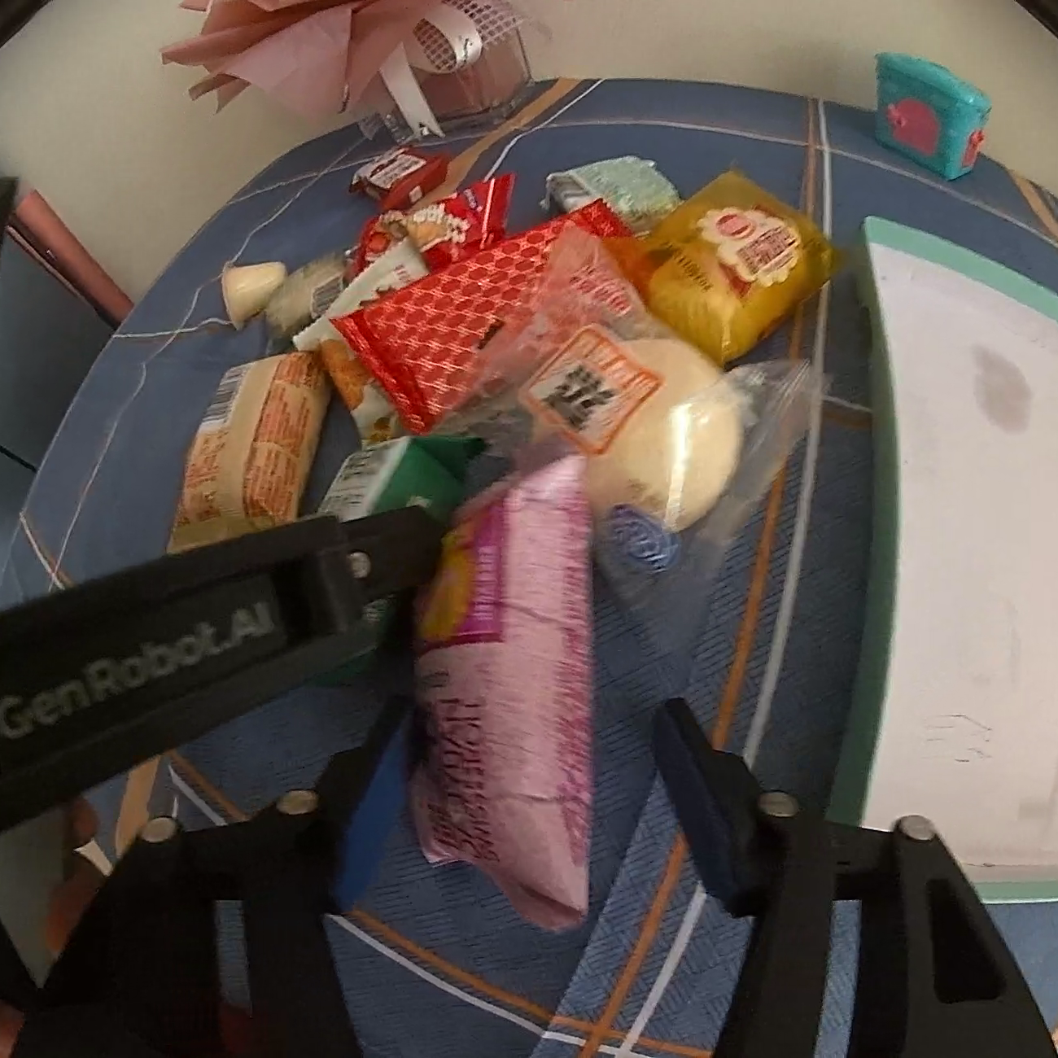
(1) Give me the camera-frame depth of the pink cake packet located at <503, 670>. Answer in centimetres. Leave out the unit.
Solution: 9.5
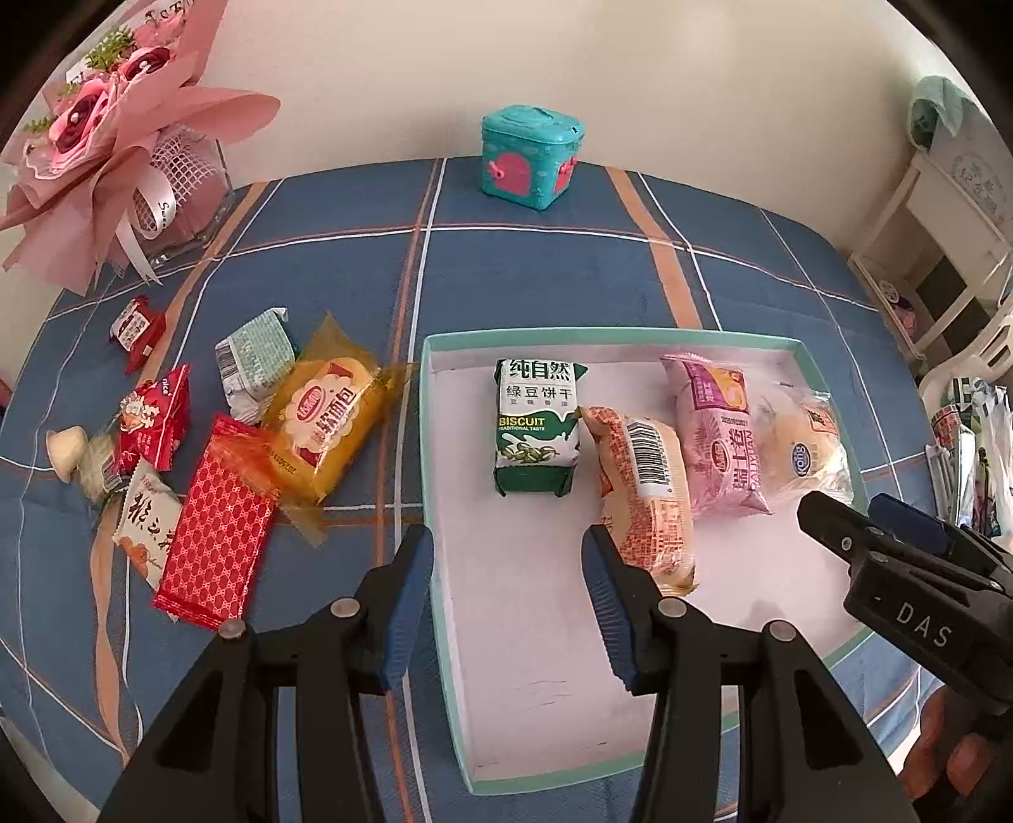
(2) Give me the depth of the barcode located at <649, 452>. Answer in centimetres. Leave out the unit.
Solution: 17.0
